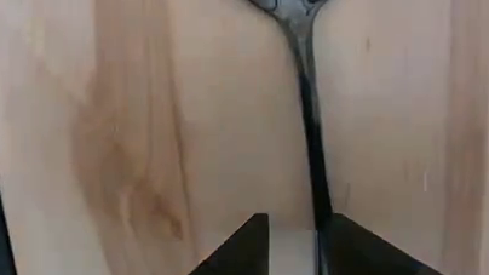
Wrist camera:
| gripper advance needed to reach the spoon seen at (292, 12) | 1.2 cm |
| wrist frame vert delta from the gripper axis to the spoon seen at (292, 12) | 5.6 cm up |
